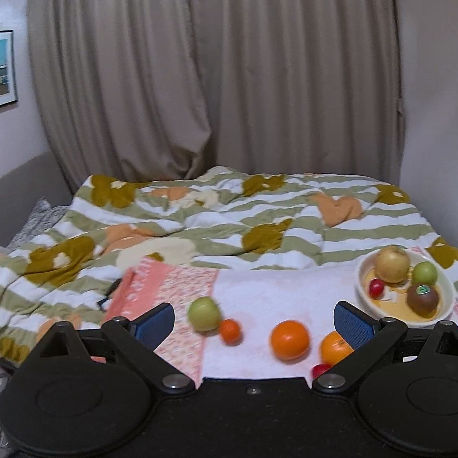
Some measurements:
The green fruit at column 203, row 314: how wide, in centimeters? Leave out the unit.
5.1

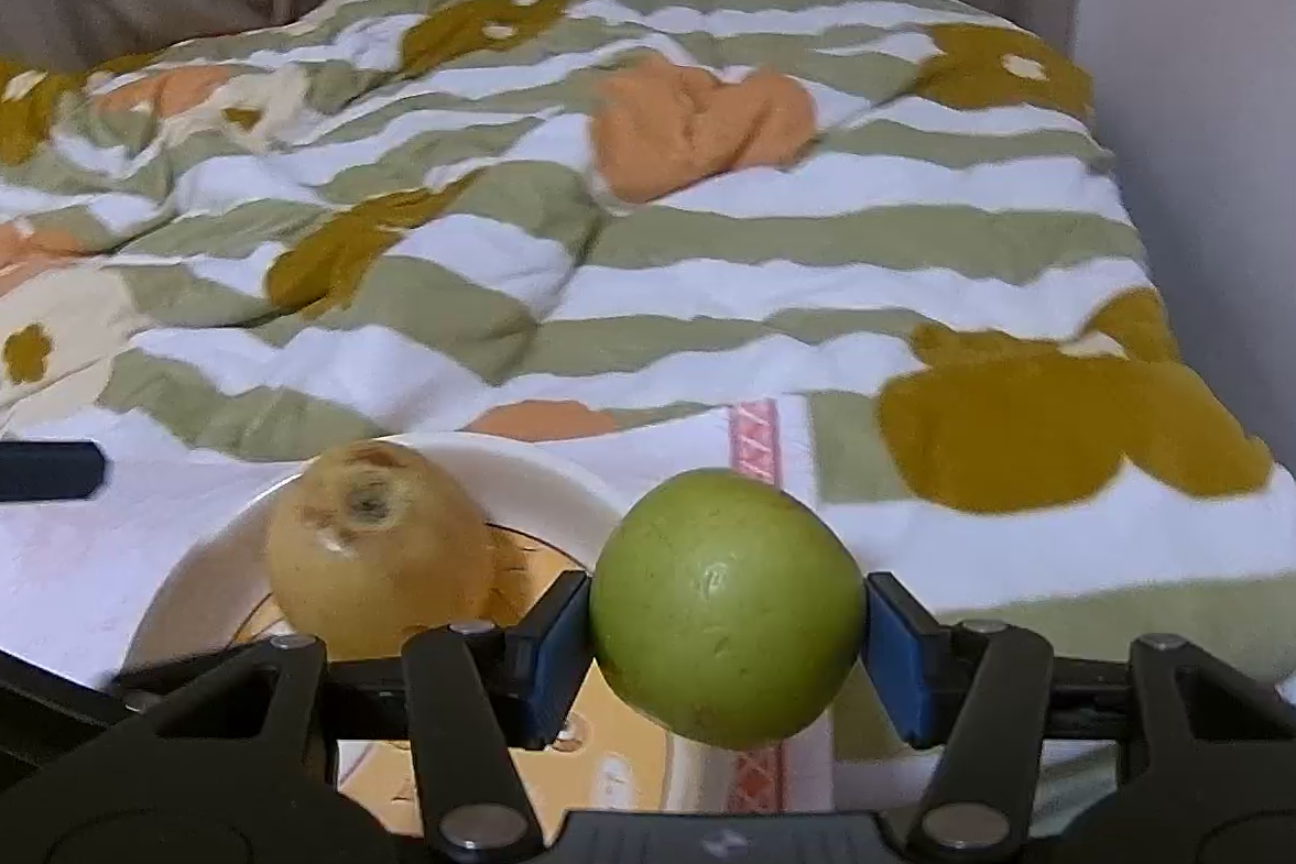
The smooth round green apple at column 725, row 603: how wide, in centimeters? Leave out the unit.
4.4

